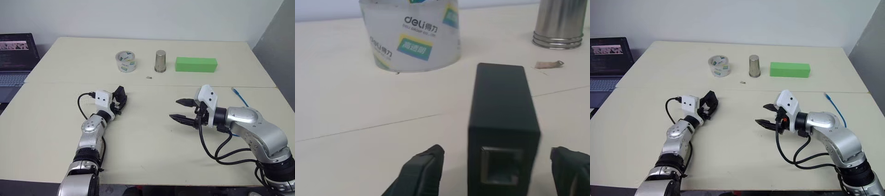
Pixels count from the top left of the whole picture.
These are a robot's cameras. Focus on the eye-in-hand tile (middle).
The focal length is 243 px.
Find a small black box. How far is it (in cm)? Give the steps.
Pixel: (501, 140)
Endpoints: (468, 152), (535, 157)
Apparent size = √((535 - 468)² + (157 - 152)²) = 67 px
Actual size ≈ 2.0 cm
Distance from the camera = focal length · actual size / apparent size = 243 · 2.0 / 67 = 7.3 cm
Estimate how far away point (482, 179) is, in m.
0.076
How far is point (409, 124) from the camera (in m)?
0.176
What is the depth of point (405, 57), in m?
0.238
